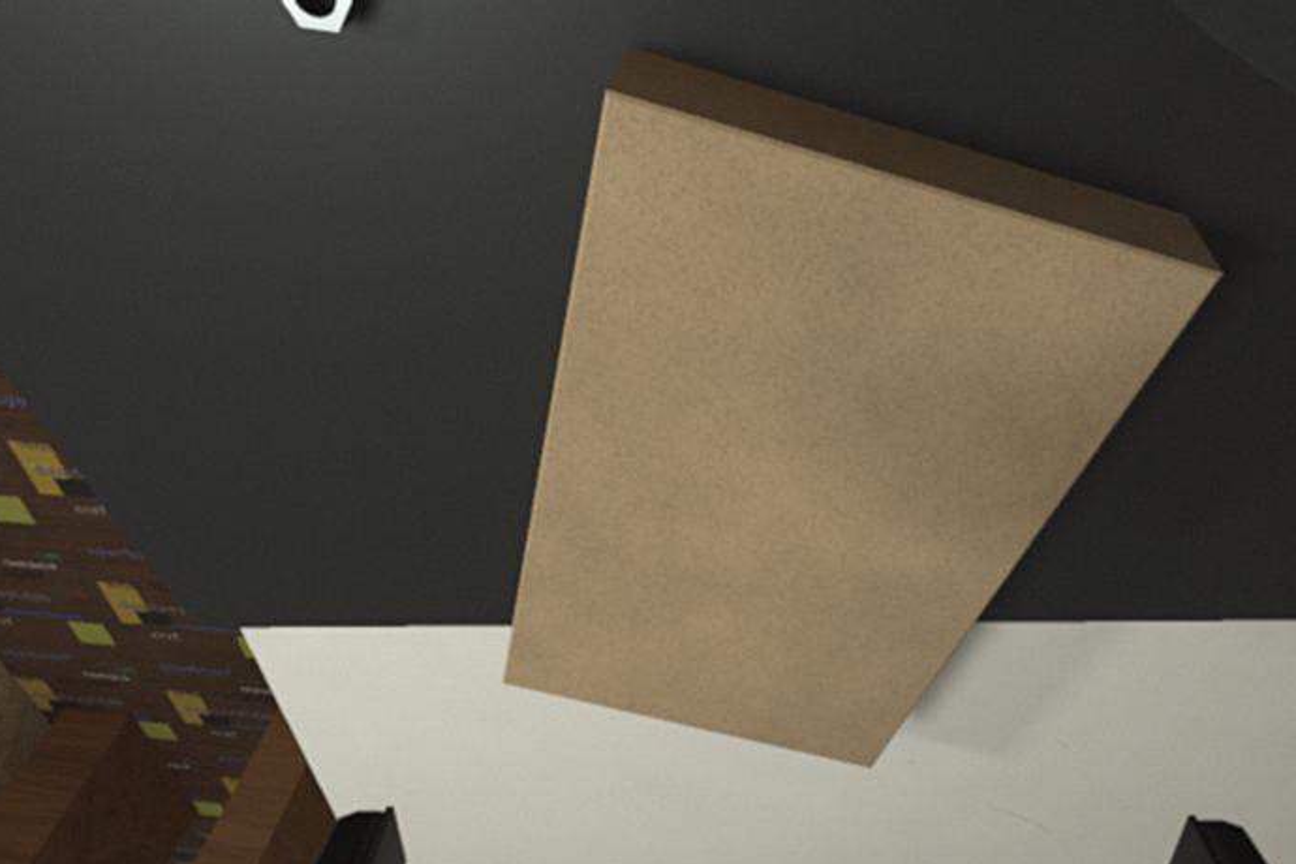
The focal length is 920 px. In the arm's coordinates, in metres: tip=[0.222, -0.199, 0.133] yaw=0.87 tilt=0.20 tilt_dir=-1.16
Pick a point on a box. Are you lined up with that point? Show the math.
Box: at (817, 404)
Where the gripper would land: (809, 370)
Offset right in the image ≈ 0.002 m
Offset up in the image ≈ -0.009 m
Image right, in the arm's axes = (cos(yaw), sin(yaw)) = (cos(0.87), sin(0.87)) = (0.645, 0.764)
Image up, in the arm's axes = (-sin(yaw), cos(yaw)) = (-0.764, 0.645)
Move = offset right * image right + offset up * image up = 0.002 * (0.645, 0.764) + (-0.009) * (-0.764, 0.645) = (0.008, -0.004) m
Goal = tip + move = (0.222, -0.199) + (0.008, -0.004) = (0.230, -0.203) m
Length of the move = sqrt(0.008^2 + (-0.004)^2) = 0.009 m
Lined up (within 0.02 m)? 0.009 < 0.02, so yes
